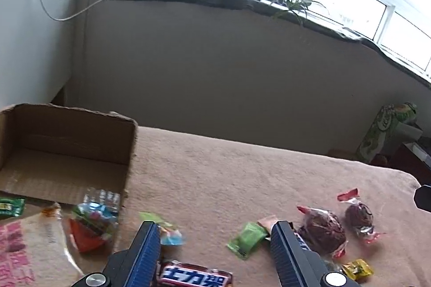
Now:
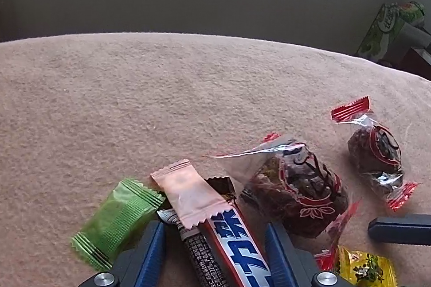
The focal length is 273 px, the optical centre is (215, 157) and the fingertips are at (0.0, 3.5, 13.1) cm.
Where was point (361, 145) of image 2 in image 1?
[351, 213]
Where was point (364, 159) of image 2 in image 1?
[352, 219]
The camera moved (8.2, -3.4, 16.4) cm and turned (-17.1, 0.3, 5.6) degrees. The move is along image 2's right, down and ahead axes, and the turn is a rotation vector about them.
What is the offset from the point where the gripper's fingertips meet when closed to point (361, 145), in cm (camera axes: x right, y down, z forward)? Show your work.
Match in image 1: (351, 213)
Lens distortion: too large to triangulate
Depth by eye ~ 16.3 cm
Right of the camera ~ 9.7 cm
Down from the camera ~ -0.8 cm
From the fingertips = (right, down, depth) - fingertips = (9.7, -0.8, 16.3) - (0.0, 3.5, 13.1) = (9.7, -4.3, 3.2) cm
Between the fingers? no
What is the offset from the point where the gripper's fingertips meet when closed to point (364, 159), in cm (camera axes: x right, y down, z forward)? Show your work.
Match in image 1: (352, 219)
Lens distortion: too large to triangulate
Depth by eye ~ 16.4 cm
Right of the camera ~ 10.0 cm
Down from the camera ~ 0.1 cm
From the fingertips = (right, down, depth) - fingertips = (10.0, 0.1, 16.4) - (0.0, 3.5, 13.1) = (10.0, -3.4, 3.3) cm
Between the fingers? no
